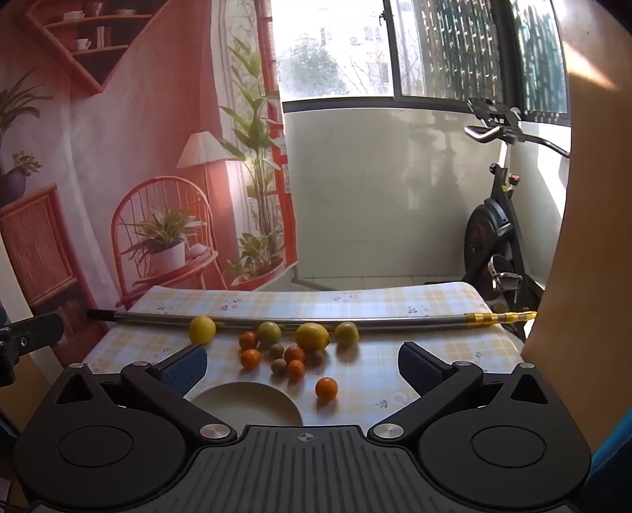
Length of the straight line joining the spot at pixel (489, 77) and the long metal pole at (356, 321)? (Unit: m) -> roughly 1.767 m
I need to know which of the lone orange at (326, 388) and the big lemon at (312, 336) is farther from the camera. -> I think the big lemon.
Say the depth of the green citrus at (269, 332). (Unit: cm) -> 55.6 cm, roughly.
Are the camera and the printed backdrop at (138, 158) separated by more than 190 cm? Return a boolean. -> false
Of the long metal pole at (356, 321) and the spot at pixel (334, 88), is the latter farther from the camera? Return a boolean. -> true
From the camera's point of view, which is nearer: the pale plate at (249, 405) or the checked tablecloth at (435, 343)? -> The pale plate is closest.
